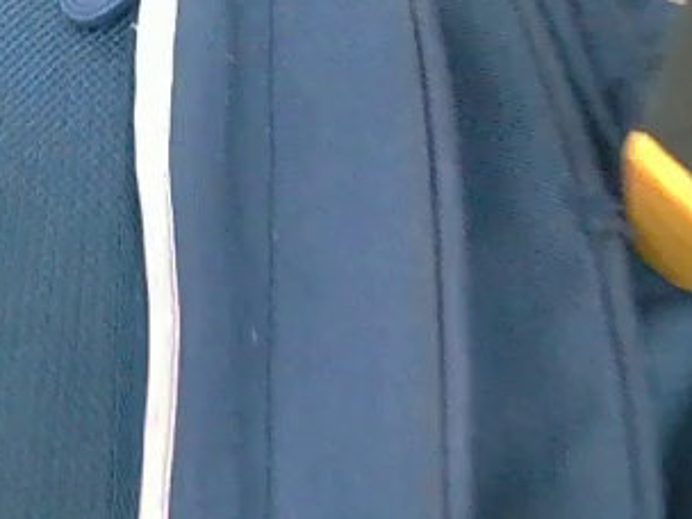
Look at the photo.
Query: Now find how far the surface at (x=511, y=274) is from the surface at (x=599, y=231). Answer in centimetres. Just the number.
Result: 1.6
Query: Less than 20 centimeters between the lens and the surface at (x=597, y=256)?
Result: yep
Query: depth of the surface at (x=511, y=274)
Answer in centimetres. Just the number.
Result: 15.7
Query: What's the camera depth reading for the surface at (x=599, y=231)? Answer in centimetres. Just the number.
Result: 15.3
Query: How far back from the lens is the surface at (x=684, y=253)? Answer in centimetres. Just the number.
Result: 14.3
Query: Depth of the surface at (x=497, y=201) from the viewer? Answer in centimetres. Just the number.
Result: 16.2
